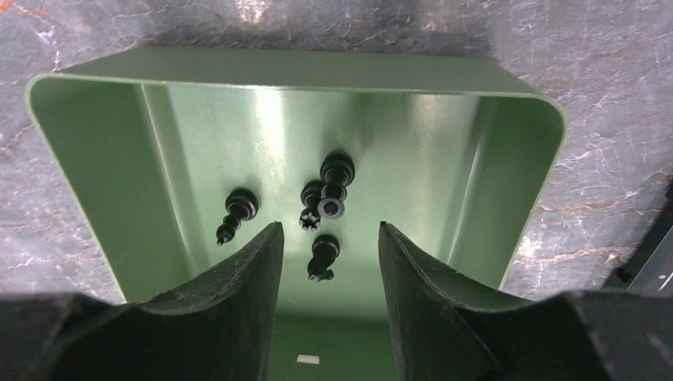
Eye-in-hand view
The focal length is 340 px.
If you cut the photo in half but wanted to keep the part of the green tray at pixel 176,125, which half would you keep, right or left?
Left.
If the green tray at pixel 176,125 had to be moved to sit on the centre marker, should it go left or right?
Right.
